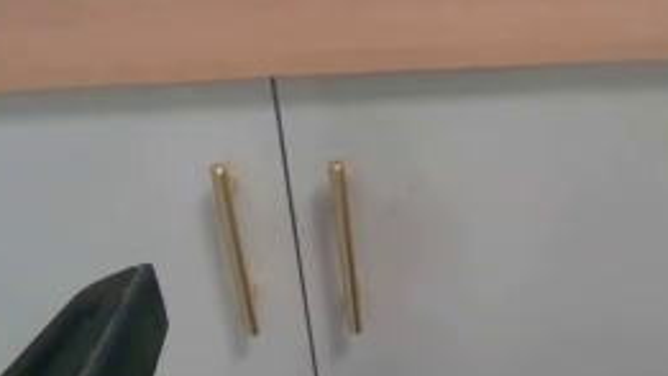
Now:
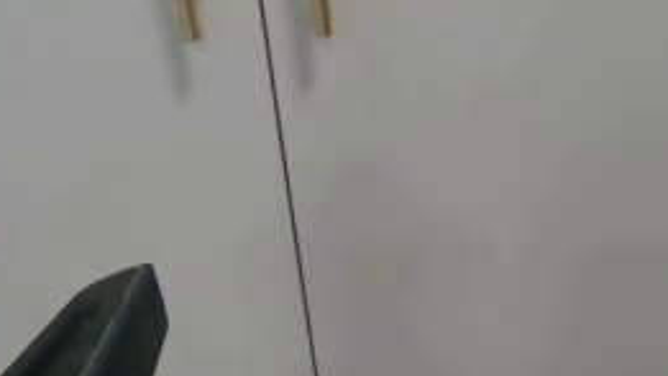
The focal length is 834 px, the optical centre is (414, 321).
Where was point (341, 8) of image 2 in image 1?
[370, 308]
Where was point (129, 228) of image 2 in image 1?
out of view
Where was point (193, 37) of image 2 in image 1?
[251, 326]
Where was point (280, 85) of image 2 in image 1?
[318, 354]
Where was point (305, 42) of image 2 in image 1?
[339, 326]
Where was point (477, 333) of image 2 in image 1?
out of view
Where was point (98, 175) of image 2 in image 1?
out of view
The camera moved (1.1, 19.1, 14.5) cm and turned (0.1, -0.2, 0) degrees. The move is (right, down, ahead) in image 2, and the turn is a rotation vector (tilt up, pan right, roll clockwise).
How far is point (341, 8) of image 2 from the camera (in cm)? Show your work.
In image 1: (370, 308)
Lens distortion: small
Corrected for the turn = (370, 308) rotated by (-0.1, 0.2, 0) degrees = (373, 309)
Disparity in y = 309 - 8 = 301 px
Pixels from centre = 309 - 321 = -12 px
Depth = (focal length * move down - pixels from centre * move ahead) / disparity = (834 * 19.1 - (-12) * 14.5) / 301 = (15929.4 - (-174)) / 301 = 16103.4 / 301 = 53.5 cm
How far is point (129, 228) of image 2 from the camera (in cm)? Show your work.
In image 1: out of view, so can't triangulate
Depth ≈ 63.5 cm
